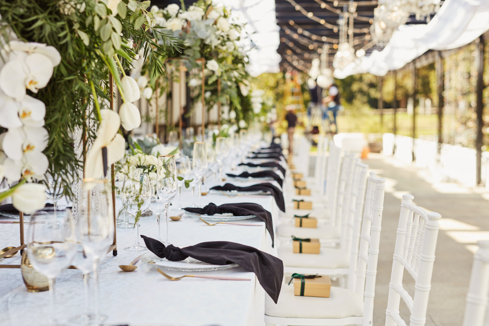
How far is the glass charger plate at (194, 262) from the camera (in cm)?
119.7
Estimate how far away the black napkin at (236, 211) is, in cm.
181.2
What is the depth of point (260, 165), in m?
3.535
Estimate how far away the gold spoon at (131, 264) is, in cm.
117.9
